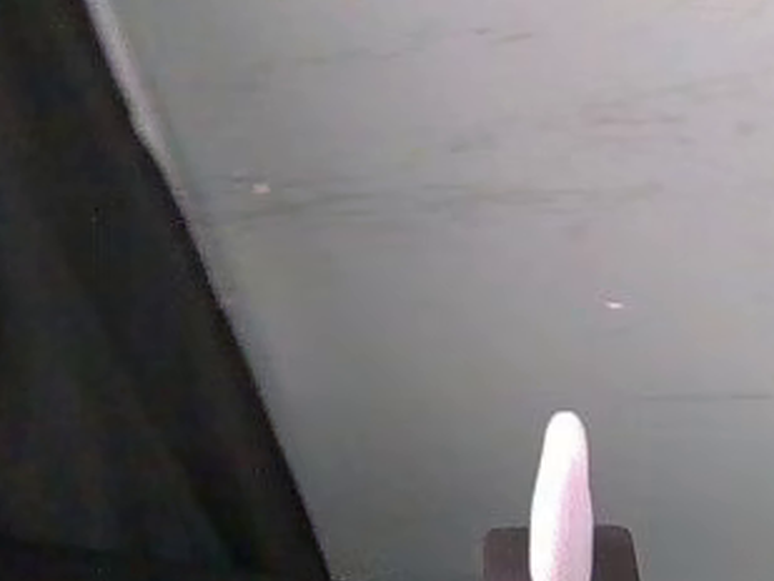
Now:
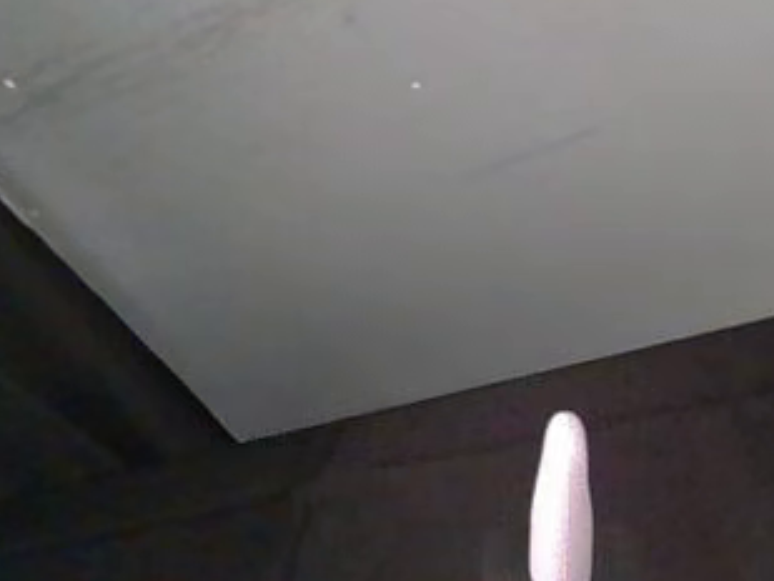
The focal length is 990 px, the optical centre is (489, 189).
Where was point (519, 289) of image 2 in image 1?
[643, 515]
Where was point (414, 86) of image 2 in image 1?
[614, 306]
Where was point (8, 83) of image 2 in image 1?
[259, 188]
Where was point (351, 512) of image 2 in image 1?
out of view
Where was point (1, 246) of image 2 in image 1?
[198, 322]
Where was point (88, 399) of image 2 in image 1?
[216, 481]
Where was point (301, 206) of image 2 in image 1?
[471, 374]
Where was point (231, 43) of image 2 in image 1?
[466, 219]
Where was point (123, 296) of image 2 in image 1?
[278, 397]
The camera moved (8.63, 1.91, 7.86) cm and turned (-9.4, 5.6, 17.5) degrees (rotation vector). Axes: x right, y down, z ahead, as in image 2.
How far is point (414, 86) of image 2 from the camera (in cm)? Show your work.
Match in image 1: (614, 306)
Lens distortion: small
Without the rotation = (614, 306) rotated by (9.4, -5.6, -17.5) degrees = (522, 117)
Parallax in x = 522 - 414 = 108 px
Pixels from centre = 522 - 489 = 33 px
Depth = (focal length · move right - pixels from centre · move ahead) / parallax = (990 · 8.63 - 33 · 7.86) / 108 = (8543.7 - 259.38) / 108 = 8284.32 / 108 = 76.7 cm
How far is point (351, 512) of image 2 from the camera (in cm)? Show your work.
Match in image 1: out of view, so can't triangulate
Depth ≈ 47.3 cm
